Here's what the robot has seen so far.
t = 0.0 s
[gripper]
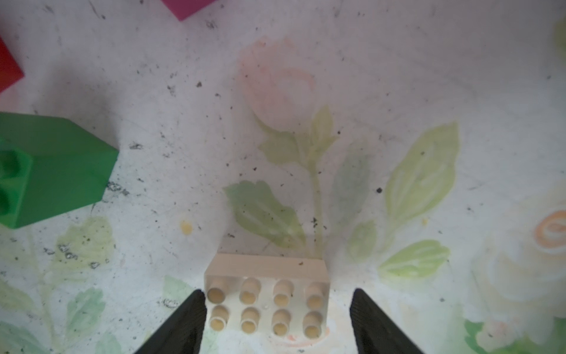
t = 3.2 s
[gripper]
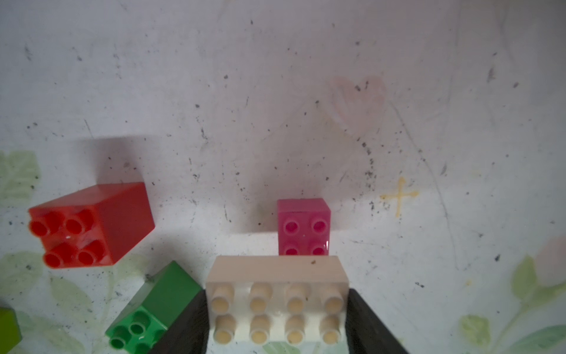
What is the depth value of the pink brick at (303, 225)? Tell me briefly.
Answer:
11.6 cm or so.
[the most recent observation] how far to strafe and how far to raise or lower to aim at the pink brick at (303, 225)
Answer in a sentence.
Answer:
Shift it 1.4 cm right and 1.6 cm up.
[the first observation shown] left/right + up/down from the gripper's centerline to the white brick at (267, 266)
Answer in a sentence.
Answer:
Shift 0.7 cm left and 0.4 cm up.
